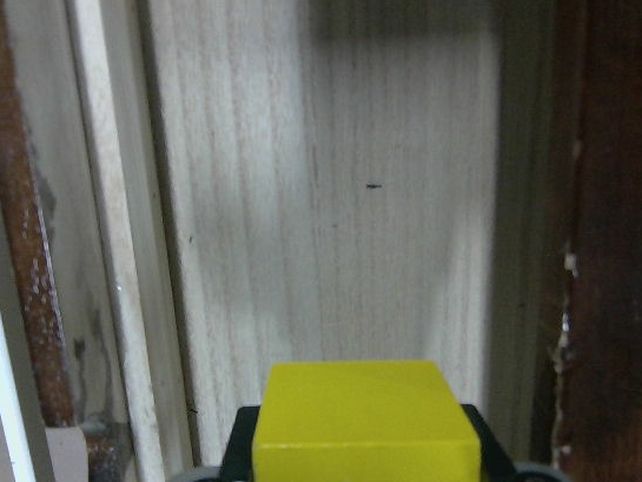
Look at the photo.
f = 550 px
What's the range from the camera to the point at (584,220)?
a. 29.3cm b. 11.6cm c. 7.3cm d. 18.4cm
b. 11.6cm
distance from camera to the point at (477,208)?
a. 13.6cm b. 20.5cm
b. 20.5cm
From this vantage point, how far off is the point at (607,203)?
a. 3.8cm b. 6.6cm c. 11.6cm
c. 11.6cm
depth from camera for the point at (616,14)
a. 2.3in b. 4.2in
b. 4.2in
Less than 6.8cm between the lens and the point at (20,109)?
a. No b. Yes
a. No
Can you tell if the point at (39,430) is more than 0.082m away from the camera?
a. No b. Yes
b. Yes
